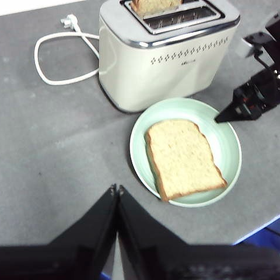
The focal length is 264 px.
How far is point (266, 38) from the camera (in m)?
0.392
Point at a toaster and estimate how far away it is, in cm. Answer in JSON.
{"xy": [159, 64], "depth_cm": 45.5}
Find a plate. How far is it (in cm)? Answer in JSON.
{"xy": [224, 145], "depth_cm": 51.1}
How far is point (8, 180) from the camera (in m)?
0.464
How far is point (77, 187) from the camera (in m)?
0.464
